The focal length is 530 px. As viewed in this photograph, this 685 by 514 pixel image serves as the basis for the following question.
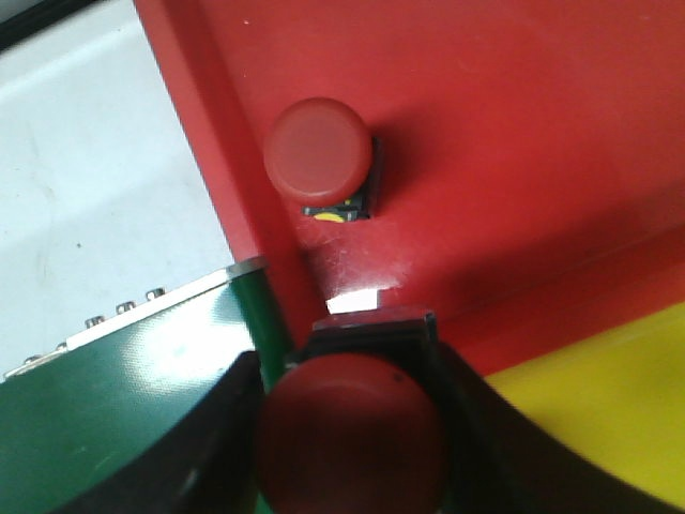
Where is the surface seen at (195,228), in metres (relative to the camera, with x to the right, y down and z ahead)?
(-0.074, -0.008, 0.272)

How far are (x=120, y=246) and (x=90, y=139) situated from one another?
6.0 centimetres

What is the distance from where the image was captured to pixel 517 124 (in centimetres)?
24.7

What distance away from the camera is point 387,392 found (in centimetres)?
8.8

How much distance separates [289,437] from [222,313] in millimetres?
113

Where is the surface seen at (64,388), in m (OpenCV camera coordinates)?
(-0.105, 0.055, 0.203)

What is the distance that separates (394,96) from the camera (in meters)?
0.26

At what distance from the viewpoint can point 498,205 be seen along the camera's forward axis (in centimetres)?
24.5

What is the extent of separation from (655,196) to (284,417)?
0.21m

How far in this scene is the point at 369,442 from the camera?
8.6 centimetres

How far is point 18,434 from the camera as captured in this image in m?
0.20

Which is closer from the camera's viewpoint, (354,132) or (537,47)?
(354,132)

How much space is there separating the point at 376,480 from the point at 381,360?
0.064ft

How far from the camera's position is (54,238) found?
0.29 meters

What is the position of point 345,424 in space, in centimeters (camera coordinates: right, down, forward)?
(0.1, 2.9, 8.7)

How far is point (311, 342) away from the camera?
0.11m

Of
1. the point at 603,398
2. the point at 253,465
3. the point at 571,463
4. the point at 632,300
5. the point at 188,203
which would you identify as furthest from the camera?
the point at 188,203

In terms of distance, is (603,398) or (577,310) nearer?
(577,310)

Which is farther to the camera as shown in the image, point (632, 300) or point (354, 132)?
point (632, 300)

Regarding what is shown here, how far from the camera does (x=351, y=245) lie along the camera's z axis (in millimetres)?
256

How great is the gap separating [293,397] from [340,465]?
0.01m

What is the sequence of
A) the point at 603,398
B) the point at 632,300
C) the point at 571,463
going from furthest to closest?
the point at 603,398 → the point at 632,300 → the point at 571,463

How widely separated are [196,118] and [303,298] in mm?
95
